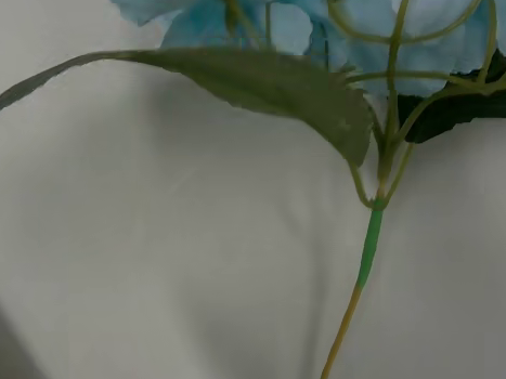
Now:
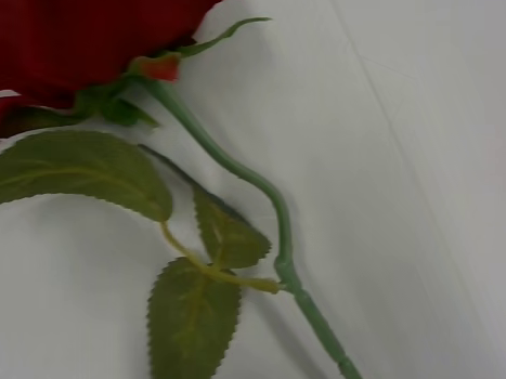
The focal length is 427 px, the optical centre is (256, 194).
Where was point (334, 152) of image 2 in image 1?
out of view
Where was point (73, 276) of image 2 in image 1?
out of view
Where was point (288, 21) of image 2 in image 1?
out of view
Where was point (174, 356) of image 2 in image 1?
out of view
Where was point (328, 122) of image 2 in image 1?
out of view
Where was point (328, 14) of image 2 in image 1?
out of view
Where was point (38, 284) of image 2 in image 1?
out of view
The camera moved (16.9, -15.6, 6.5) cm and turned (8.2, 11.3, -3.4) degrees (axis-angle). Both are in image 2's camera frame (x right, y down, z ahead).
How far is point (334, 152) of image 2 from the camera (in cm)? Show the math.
Same point in image 1: out of view, so can't triangulate
Estimated depth ≈ 17.5 cm
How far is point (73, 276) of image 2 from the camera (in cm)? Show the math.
Same point in image 1: out of view, so can't triangulate
Estimated depth ≈ 14.8 cm
